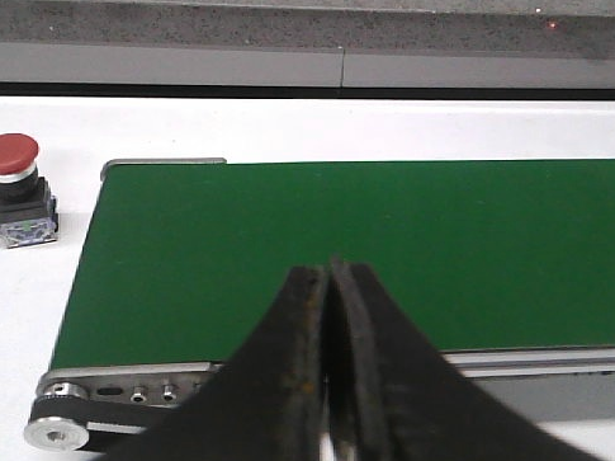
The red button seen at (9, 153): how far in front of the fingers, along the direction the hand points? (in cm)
roughly 28.9 cm
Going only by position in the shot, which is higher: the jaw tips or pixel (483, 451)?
the jaw tips
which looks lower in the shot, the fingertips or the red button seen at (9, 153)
the fingertips
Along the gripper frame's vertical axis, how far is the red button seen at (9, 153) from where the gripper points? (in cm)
down by 6.4 cm
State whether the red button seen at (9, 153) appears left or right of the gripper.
left
